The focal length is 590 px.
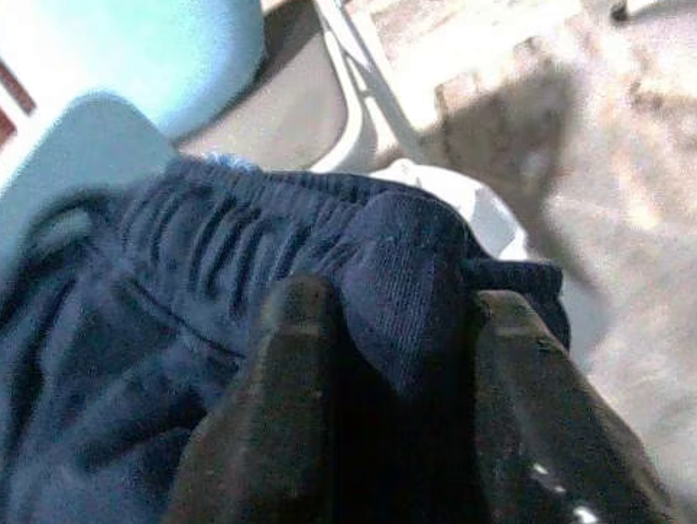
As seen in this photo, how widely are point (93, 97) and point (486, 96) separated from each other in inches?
32.23

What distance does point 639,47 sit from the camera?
95.4cm

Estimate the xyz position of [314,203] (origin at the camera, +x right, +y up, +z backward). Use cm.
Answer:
(-0.7, 1.2, -12.4)

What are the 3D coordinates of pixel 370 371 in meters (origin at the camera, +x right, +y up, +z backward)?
(0.003, -0.015, -0.078)

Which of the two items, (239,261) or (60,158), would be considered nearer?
(239,261)

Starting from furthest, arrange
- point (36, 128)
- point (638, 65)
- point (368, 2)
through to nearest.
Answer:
1. point (368, 2)
2. point (638, 65)
3. point (36, 128)

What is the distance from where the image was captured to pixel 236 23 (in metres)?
0.647

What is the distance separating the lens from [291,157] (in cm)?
58.8

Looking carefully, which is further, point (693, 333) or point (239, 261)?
point (693, 333)

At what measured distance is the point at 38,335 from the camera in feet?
0.615

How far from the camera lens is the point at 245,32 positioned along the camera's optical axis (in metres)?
0.657

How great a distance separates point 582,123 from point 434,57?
36.1 centimetres

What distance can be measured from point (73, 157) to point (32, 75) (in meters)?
0.374

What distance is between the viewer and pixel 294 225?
0.126 metres

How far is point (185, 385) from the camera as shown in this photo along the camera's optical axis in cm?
13.4

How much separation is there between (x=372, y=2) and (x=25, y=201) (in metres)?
1.178

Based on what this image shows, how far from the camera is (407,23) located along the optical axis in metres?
1.259

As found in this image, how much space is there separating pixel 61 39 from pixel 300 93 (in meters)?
0.265

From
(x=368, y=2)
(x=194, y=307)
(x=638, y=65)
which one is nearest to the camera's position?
(x=194, y=307)

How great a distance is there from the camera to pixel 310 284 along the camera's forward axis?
83 millimetres

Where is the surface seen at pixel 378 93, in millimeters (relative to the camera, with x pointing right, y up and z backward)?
(36, 204, -713)

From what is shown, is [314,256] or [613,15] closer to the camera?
[314,256]

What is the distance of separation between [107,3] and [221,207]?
0.588m
